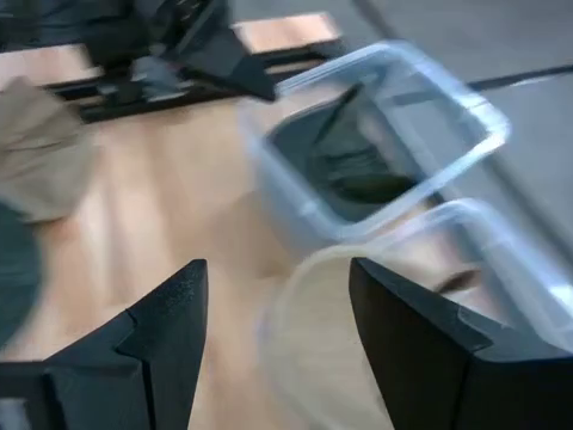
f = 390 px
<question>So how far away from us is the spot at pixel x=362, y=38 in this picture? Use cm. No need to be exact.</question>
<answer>Roughly 225 centimetres from the viewpoint.</answer>
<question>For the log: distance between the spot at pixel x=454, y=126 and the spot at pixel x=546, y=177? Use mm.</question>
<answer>Just about 1756 millimetres.</answer>
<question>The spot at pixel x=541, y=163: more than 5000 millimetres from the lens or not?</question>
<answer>No.</answer>
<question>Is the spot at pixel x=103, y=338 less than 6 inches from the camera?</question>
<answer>Yes.</answer>
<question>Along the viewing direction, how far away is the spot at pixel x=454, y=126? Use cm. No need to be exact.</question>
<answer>About 47 centimetres.</answer>
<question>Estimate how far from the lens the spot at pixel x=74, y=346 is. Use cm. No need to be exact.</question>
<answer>Approximately 6 centimetres.</answer>
